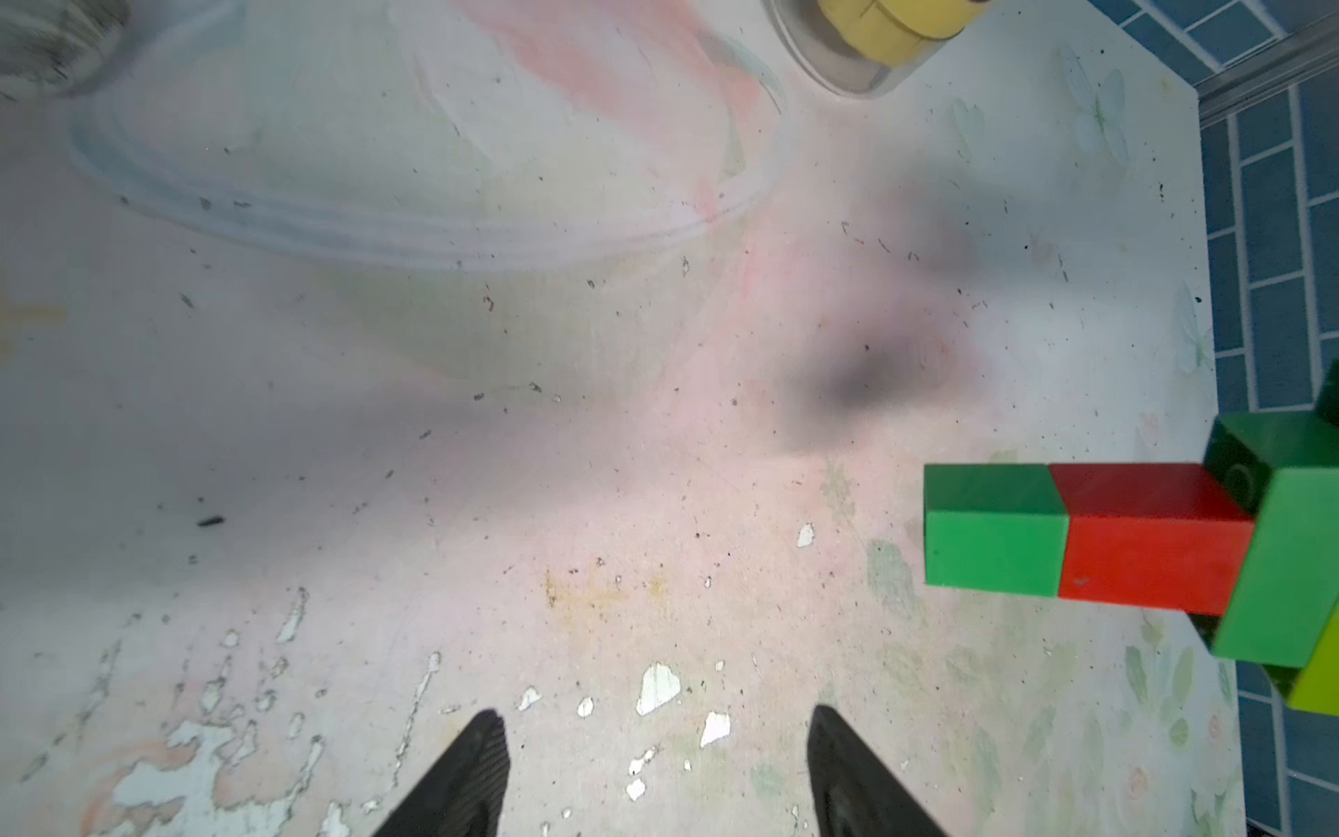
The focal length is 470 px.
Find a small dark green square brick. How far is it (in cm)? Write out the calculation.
Location: (997, 518)
Edge pixels: (994, 591), (997, 464)
Size in the image = √((997 − 994)² + (591 − 464)²) = 127 px
Real size ≈ 4.1 cm
Depth = focal length × real size ÷ size in the image = 470 × 4.1 ÷ 127 = 15.2 cm
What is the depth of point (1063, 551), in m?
0.141
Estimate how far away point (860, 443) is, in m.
0.253
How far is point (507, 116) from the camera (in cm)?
18.3
